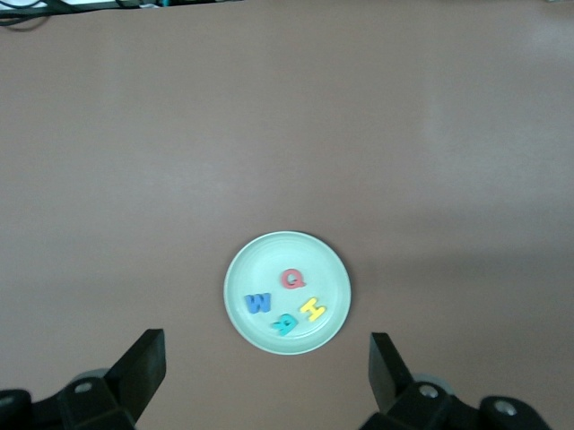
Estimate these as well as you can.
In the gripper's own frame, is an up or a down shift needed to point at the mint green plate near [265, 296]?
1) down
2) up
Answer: 1) down
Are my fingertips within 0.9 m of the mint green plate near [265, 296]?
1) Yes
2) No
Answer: 1) Yes
